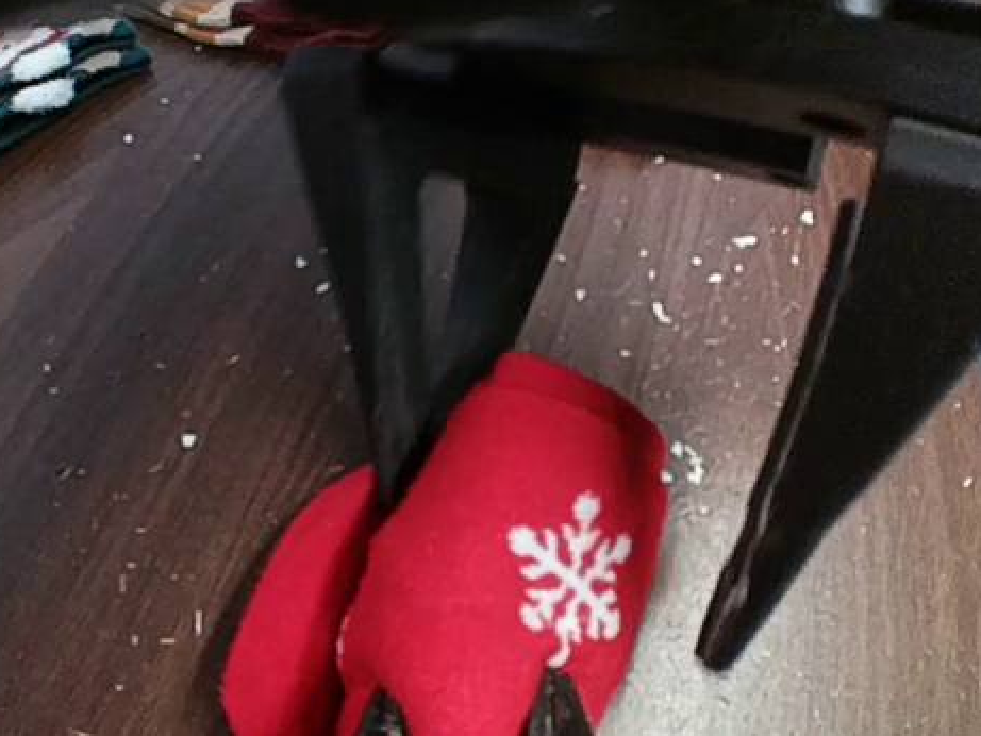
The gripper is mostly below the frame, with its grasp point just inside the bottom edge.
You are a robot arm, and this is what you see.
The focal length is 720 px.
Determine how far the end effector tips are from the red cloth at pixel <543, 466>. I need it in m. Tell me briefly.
0.036 m from the fingertips.
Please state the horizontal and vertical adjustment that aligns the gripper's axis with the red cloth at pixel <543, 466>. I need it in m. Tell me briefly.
Move 0.009 m to the right and 0.029 m up.
